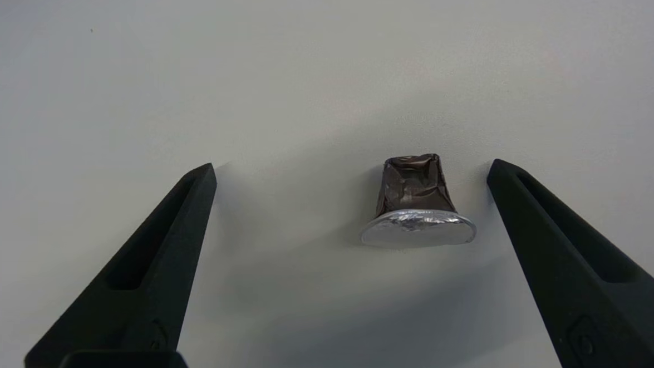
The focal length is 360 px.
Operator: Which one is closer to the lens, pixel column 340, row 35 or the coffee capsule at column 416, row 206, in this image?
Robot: The coffee capsule at column 416, row 206
